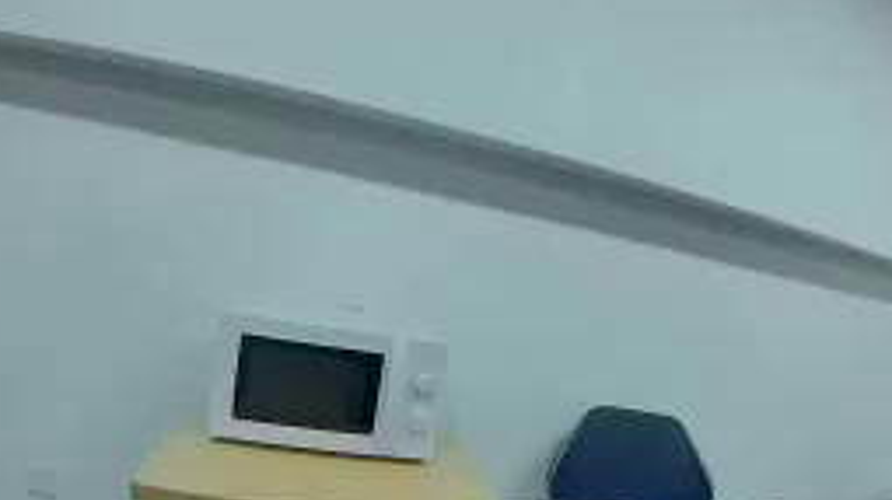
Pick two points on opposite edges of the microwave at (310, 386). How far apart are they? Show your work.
True span ≈ 46.0 cm
Edges: (213, 374), (442, 403)
Span in pixels = sqrt((442 - 213)^2 + (403 - 374)^2) = 231 px
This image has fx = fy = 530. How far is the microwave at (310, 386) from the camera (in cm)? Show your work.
Depth = focal length * true span / span in pixels = 530 * 46.0 / 231 = 105.5 cm
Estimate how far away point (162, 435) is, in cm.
126.1
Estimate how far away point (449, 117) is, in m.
1.377
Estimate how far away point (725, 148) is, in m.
1.675
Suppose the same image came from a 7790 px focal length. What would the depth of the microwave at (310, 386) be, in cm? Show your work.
Depth = focal length * true span / span in pixels = 7790 * 46.0 / 231 = 1551.3 cm
